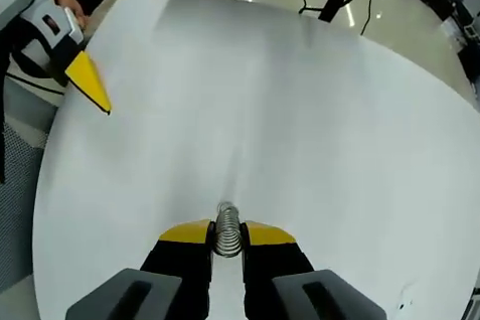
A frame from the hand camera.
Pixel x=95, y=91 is 10.7cm above the table.
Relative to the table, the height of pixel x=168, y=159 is 0.0cm.
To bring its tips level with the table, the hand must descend 9.0cm.
